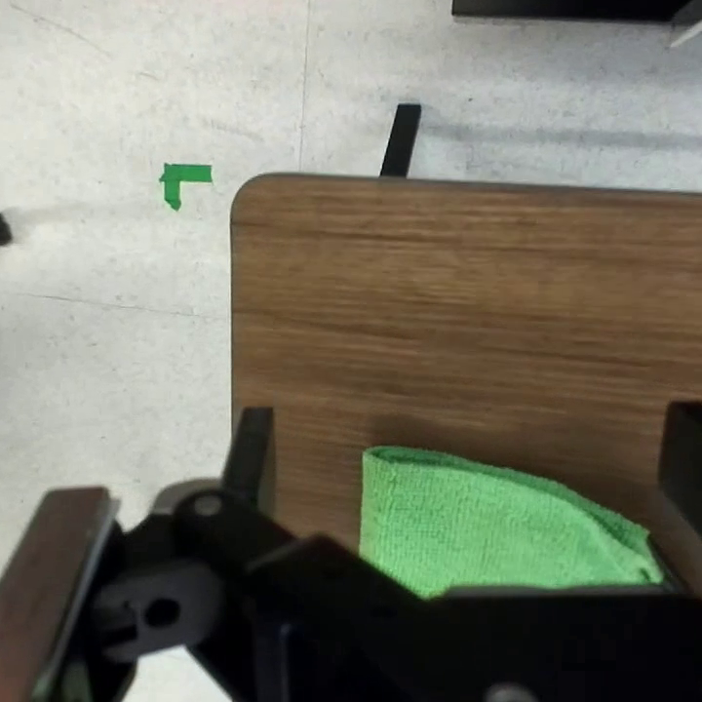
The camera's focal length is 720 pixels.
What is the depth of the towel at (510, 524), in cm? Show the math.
True size ≈ 10.4 cm
Edge pixels: (361, 519), (643, 529)
Apparent size = √((643 − 361)² + (529 − 519)²) = 282 px
Depth = focal length × true size / apparent size = 720 × 10.4 / 282 = 26.6 cm
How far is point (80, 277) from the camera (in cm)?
107.1
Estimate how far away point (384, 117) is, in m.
0.917
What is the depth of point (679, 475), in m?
0.155
